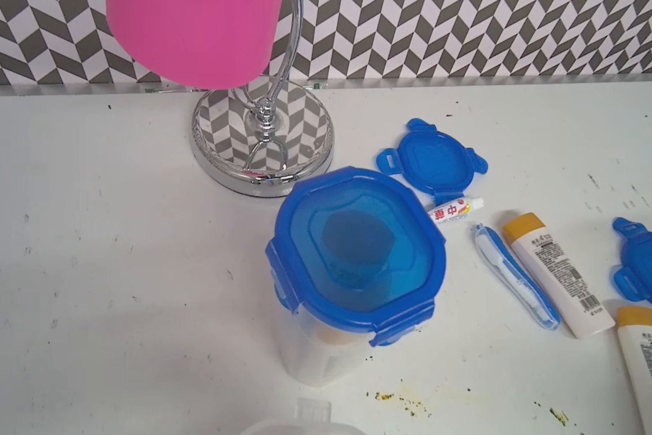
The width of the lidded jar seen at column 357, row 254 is 9 centimeters.
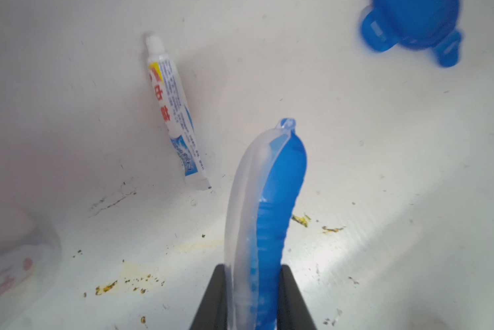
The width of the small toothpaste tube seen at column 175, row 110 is 2 centimeters.
